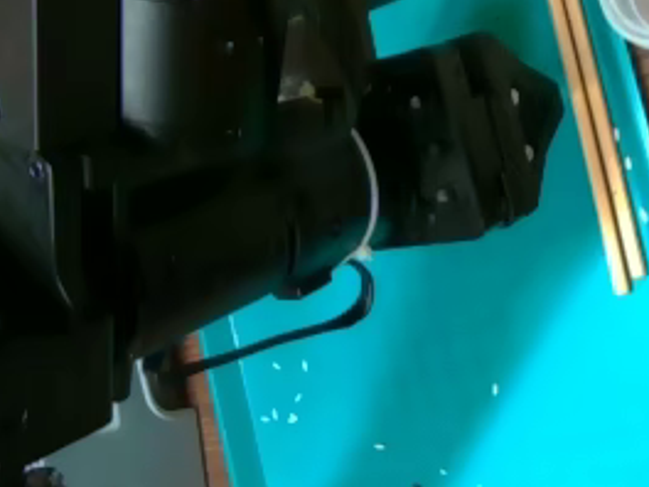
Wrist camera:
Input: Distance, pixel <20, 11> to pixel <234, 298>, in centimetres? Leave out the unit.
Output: 9.5
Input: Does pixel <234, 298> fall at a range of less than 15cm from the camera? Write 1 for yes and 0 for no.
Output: 0
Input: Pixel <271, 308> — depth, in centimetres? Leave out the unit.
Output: 48.5
